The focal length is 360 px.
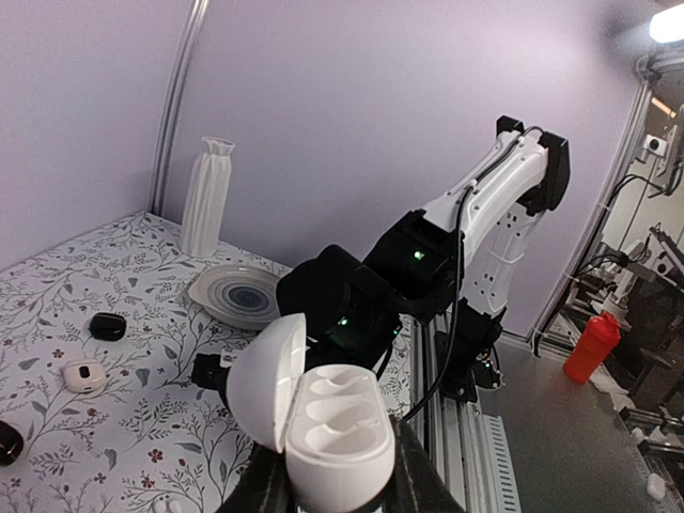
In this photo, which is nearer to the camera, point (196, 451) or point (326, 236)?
point (196, 451)

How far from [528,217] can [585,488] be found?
44.2cm

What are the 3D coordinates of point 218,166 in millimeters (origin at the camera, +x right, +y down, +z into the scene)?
(-226, -160, 651)

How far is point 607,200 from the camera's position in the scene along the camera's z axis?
0.664m

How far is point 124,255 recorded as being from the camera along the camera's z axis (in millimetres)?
626

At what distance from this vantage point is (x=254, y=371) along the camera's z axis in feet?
0.263

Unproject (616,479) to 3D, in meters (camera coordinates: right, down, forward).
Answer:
(0.482, 0.396, 0.417)

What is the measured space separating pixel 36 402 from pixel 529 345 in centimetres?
96.3

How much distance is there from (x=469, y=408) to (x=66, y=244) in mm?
801

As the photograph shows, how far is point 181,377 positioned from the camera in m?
0.425

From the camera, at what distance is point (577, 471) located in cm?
43.1

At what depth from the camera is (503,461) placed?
17.16 inches

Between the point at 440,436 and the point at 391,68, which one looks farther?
the point at 391,68

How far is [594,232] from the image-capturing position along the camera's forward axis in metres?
0.689

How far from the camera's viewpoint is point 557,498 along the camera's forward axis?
1.235 feet

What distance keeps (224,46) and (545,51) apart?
2.328ft

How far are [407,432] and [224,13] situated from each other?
899 mm

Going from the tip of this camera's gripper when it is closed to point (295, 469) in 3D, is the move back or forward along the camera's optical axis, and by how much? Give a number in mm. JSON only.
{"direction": "back", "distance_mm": 30}

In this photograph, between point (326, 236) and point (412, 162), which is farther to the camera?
point (326, 236)

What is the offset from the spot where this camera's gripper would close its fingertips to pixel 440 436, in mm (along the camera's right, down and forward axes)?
(147, 215, 371)

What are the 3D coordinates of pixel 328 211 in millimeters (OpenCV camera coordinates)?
(-22, -89, 802)

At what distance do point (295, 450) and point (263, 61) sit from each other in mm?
814

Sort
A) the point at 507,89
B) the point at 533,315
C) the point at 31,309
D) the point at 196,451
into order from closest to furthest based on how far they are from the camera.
the point at 196,451 → the point at 31,309 → the point at 507,89 → the point at 533,315

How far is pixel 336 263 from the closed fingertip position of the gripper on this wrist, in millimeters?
177

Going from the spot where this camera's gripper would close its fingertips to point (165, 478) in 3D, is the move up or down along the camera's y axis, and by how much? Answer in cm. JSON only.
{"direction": "down", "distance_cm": 17.8}

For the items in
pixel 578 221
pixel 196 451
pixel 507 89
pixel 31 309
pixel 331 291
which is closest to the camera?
pixel 331 291

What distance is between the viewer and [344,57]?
2.262 feet
